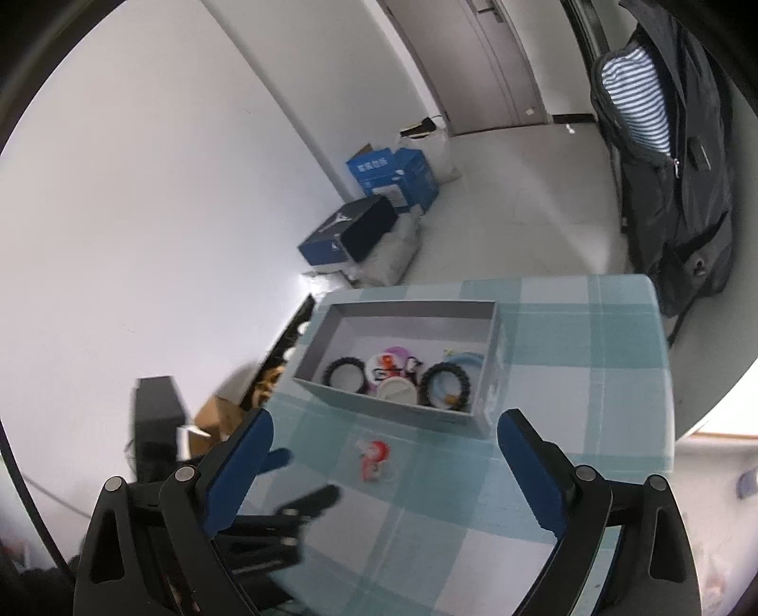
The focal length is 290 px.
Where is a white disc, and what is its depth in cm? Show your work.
Position in the image: (397, 392)
Edges: (378, 386), (416, 393)
Size in pixels = sqrt((416 - 378)^2 + (393 - 386)^2) = 39 px
Real size ≈ 3.7 cm
Distance = focal length * real size / size in pixels = 290 * 3.7 / 39 = 27.5 cm
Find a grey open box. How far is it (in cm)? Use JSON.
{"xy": [332, 389], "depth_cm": 24.1}
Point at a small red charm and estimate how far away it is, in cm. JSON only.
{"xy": [374, 457], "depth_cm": 24.0}
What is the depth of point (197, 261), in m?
0.816
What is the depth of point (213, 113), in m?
0.712
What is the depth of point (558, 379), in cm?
21.5
